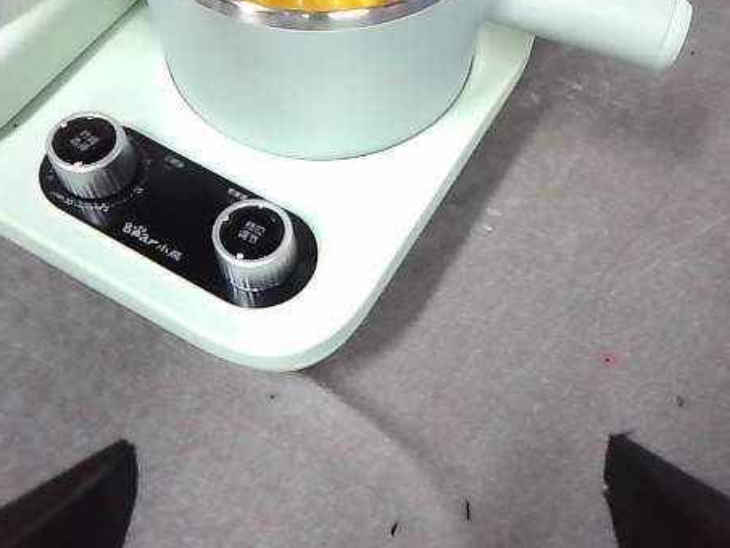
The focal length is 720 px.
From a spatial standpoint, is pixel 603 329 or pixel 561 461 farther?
pixel 603 329

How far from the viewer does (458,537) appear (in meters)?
0.312

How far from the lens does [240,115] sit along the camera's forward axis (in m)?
0.322

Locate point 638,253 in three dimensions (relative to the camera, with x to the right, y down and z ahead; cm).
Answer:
(14.4, -1.1, 38.3)

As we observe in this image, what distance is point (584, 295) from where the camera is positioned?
37.0 centimetres

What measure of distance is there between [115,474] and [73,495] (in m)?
0.013

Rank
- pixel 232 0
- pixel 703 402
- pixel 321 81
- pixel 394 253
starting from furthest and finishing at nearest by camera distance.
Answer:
1. pixel 703 402
2. pixel 394 253
3. pixel 321 81
4. pixel 232 0

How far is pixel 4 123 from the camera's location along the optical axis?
1.096ft

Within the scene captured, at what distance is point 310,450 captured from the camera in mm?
328

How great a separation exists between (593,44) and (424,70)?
2.79 inches

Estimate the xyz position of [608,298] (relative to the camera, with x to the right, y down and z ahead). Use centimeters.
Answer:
(12.4, 1.3, 37.0)

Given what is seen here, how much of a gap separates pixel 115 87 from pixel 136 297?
11.4 centimetres

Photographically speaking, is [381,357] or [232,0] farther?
[381,357]

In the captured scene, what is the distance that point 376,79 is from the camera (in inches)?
11.71

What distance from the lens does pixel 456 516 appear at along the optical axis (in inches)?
12.44

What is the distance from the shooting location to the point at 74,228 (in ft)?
1.032

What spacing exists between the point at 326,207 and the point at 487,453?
0.439 ft
